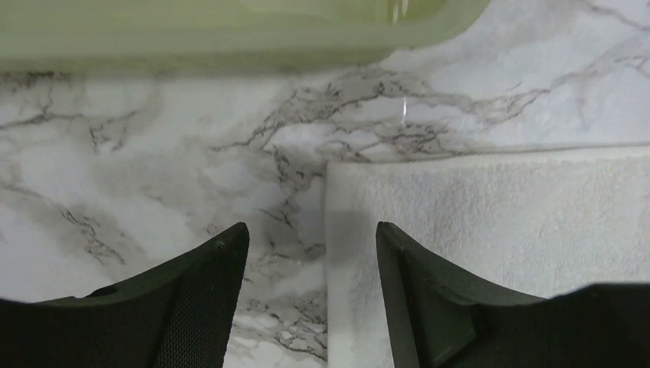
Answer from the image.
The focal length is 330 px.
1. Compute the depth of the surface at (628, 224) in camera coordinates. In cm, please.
approx. 16.1 cm
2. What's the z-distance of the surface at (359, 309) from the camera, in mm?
approx. 178 mm
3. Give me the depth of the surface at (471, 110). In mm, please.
approx. 154 mm
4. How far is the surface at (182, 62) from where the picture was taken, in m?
approx. 0.155 m
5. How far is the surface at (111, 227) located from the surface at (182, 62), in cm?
approx. 9.5 cm
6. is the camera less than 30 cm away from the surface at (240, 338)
yep
